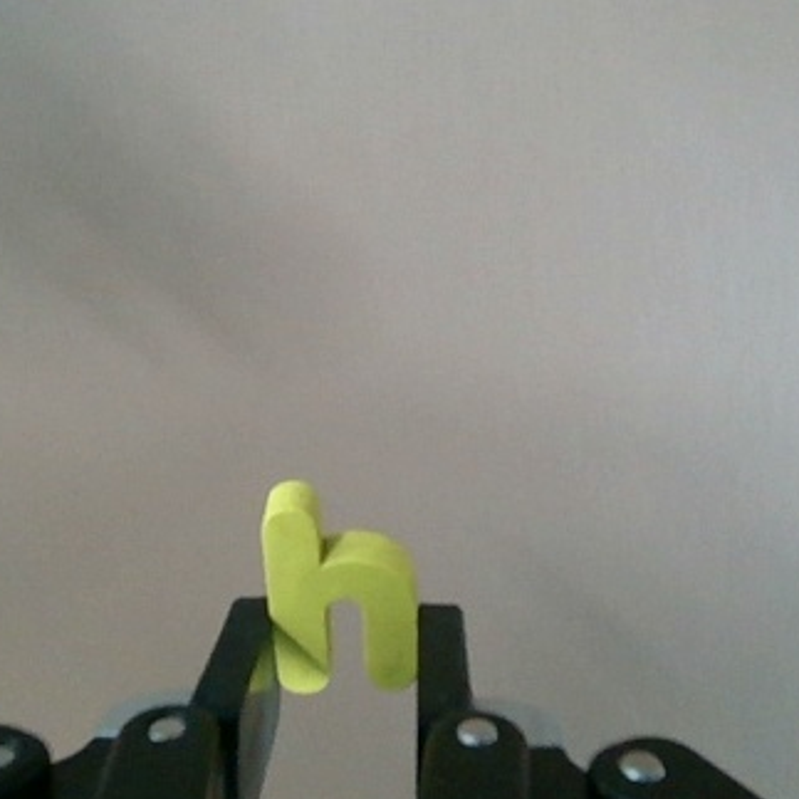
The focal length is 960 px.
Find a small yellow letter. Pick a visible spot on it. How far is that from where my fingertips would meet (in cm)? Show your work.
Where the fingertips would meet: pixel (346, 687), depth ≈ 16.4 cm
Small yellow letter: pixel (337, 592), depth ≈ 14.2 cm
Ahead = object depth − fingertip depth = 14.2 − 16.4 = -2.2 cm
Right of the fingertips ≈ 0.0 cm
Down from the fingertips ≈ -2.3 cm
Straight-line distance = √(ahead² + right² + down²) = √((-2.2)² + 0.0² + (-2.3)²) = 3.2 cm
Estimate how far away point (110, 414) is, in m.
0.295
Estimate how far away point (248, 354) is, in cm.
28.8
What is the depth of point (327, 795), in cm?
32.1
